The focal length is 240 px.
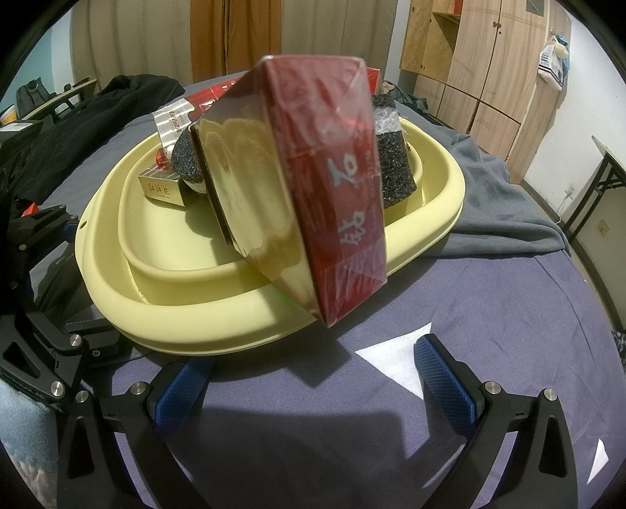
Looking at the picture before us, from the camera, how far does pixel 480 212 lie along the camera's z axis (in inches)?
6.61

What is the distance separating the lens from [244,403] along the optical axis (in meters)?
0.09

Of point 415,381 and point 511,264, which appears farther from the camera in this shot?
point 511,264

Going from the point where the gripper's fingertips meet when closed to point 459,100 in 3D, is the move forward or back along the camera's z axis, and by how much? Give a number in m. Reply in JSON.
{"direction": "forward", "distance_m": 1.125}

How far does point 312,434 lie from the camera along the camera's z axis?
8.2cm

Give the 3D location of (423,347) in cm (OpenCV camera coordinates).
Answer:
(4.8, 3.5, 9.5)

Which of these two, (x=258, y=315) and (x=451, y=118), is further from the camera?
(x=451, y=118)

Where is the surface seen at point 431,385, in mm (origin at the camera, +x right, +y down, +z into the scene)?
(49, 50, 85)

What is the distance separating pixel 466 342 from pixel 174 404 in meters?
0.13

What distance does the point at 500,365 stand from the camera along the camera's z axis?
0.09m

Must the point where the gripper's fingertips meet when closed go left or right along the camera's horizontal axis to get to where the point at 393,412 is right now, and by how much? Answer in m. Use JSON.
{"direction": "right", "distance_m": 0.033}

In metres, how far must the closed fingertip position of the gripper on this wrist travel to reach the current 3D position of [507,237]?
0.17

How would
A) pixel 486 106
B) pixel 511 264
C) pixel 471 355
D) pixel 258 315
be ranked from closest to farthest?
pixel 258 315
pixel 471 355
pixel 511 264
pixel 486 106

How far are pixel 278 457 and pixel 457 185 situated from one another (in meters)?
0.16

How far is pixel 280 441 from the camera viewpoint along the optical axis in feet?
0.26

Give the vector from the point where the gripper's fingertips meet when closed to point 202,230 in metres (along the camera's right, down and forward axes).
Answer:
(-0.072, -0.059, 0.013)

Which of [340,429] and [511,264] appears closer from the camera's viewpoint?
[340,429]

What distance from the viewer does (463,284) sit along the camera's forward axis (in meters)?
0.13

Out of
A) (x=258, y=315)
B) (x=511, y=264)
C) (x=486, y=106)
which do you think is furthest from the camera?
(x=486, y=106)

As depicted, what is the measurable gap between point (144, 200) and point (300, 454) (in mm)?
204

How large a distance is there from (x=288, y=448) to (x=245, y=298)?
0.07 metres

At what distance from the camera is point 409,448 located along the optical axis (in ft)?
0.24

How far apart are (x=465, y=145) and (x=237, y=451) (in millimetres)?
319

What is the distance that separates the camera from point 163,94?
0.42 m

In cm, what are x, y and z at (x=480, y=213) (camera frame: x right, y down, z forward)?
(14.0, -4.5, 16.7)

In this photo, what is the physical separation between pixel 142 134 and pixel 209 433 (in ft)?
1.42

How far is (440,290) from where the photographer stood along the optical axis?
123mm
